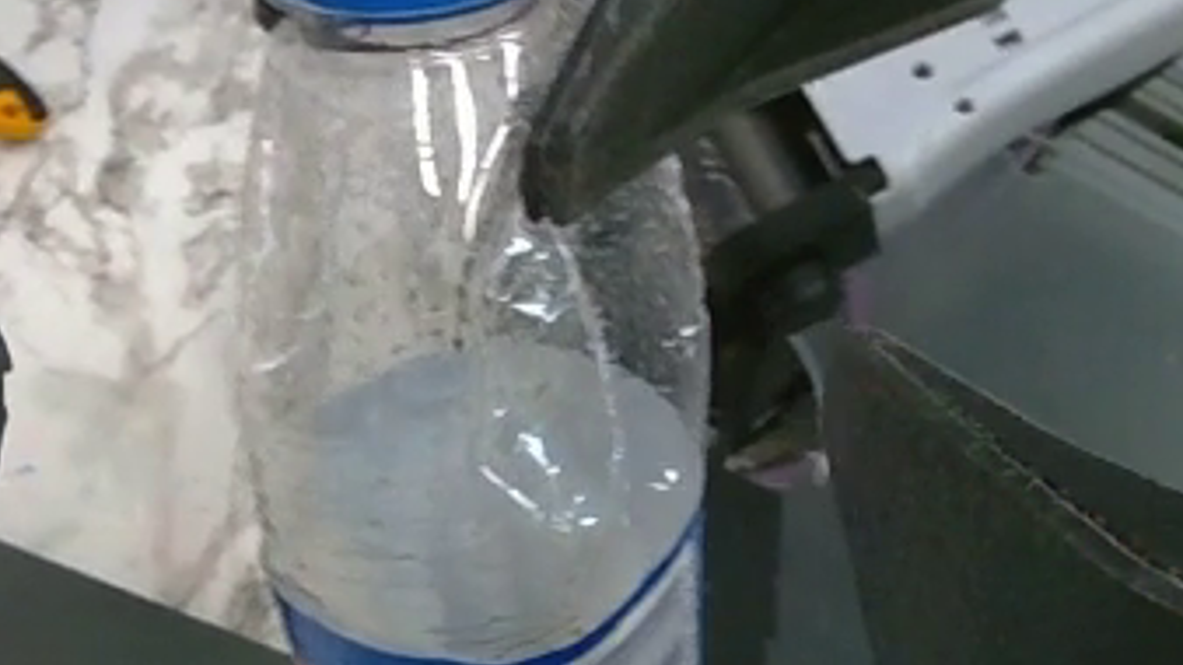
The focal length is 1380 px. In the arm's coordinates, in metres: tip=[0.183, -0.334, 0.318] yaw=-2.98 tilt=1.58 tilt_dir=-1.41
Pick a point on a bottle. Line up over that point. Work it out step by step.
Bottle: at (474, 376)
Where the gripper would land: (411, 358)
Gap right in the image: about 0.006 m
Gap up in the image: about -0.003 m
Image right, in the arm's axes = (cos(yaw), sin(yaw)) = (cos(-2.98), sin(-2.98)) = (-0.987, -0.161)
Image up, in the arm's axes = (-sin(yaw), cos(yaw)) = (0.161, -0.987)
Move = gap right * image right + gap up * image up = 0.006 * (-0.987, -0.161) + (-0.003) * (0.161, -0.987) = (-0.006, 0.002) m
Target = tip + move = (0.183, -0.334) + (-0.006, 0.002) = (0.177, -0.332) m
Length of the move = sqrt((-0.006)^2 + 0.002^2) = 0.006 m
Lined up before the move (within 0.02 m)? 0.006 < 0.02, so yes
